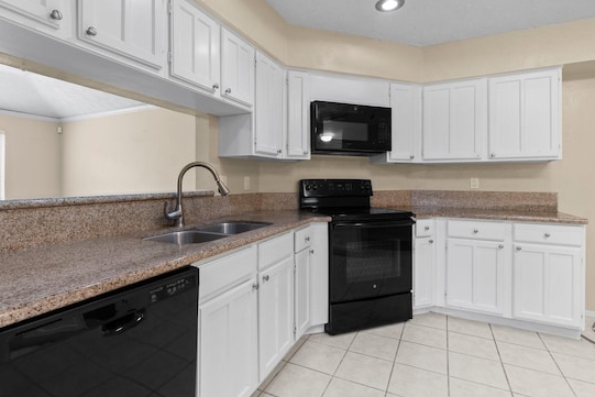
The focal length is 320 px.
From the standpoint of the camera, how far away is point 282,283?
1.98m

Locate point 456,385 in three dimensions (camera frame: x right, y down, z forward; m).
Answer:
(0.92, 1.08, 1.90)

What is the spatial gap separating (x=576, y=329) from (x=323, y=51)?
300 centimetres

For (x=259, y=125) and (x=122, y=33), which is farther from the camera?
(x=259, y=125)

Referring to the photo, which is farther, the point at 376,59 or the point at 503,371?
the point at 376,59

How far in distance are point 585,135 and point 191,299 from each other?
11.6 feet

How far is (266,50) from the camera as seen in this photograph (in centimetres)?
238

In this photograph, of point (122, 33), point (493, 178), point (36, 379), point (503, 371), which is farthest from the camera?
point (493, 178)

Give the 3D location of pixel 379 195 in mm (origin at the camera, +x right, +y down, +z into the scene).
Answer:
(868, -41, 3344)

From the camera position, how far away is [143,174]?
2.82m

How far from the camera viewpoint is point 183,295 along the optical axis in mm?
1143

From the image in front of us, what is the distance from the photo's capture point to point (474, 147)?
9.68 ft

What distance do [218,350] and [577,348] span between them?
101 inches

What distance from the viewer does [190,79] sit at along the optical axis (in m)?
1.66

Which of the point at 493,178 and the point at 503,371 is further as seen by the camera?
the point at 493,178

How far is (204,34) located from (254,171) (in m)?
1.40

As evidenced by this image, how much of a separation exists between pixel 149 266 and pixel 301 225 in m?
1.33

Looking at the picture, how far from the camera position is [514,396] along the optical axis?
5.94 feet

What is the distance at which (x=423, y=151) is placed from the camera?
3.13 metres

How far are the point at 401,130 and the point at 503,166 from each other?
104 cm

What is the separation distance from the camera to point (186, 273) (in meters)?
1.17

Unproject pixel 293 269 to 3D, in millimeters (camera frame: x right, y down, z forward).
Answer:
(-31, 473, 2128)

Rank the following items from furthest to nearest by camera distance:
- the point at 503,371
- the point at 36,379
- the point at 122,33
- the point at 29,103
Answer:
the point at 503,371
the point at 29,103
the point at 122,33
the point at 36,379
